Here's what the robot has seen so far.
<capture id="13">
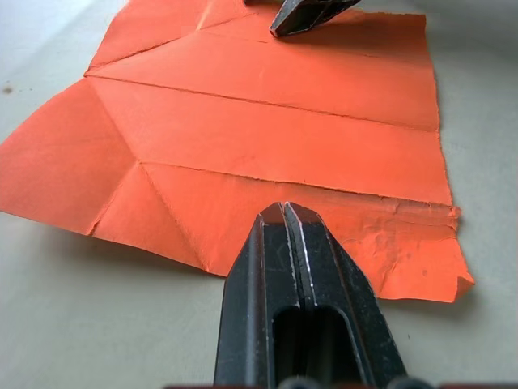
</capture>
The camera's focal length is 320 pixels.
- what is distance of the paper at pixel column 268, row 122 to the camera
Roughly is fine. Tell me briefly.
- 123 mm or so.
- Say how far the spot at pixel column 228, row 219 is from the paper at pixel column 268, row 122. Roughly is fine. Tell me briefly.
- 45 mm or so.
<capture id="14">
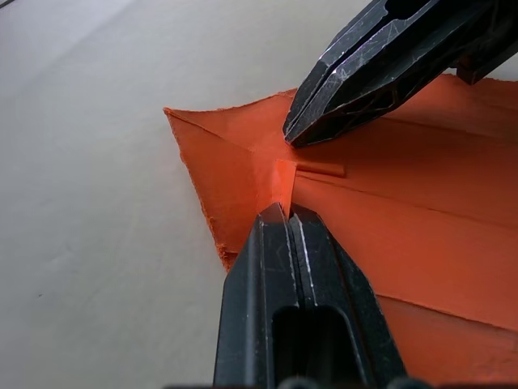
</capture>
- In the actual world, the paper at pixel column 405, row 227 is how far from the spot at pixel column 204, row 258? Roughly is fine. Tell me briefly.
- approx 63 mm
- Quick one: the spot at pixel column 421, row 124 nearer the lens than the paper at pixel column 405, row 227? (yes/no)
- no
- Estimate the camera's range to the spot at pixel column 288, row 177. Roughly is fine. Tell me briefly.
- Depth: 113 mm.
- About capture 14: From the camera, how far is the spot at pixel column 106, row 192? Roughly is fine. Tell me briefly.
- Depth: 108 mm.
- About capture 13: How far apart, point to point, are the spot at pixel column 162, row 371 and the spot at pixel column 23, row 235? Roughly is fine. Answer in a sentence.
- I get 59 mm.
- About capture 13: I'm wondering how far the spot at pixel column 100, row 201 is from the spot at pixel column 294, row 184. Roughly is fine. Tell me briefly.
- Best guess: 61 mm.
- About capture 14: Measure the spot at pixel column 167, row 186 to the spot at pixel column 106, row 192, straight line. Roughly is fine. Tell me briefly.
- Close to 22 mm.
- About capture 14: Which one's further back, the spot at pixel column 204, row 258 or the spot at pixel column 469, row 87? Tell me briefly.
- Probably the spot at pixel column 469, row 87.
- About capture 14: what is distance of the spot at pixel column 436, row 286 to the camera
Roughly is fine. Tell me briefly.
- Approximately 88 mm.
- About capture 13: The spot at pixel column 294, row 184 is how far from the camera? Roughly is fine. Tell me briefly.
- Roughly 107 mm from the viewpoint.
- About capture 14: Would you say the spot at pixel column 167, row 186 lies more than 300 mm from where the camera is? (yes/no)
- no
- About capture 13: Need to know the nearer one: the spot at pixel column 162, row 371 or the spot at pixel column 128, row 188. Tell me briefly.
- The spot at pixel column 162, row 371, it seems.
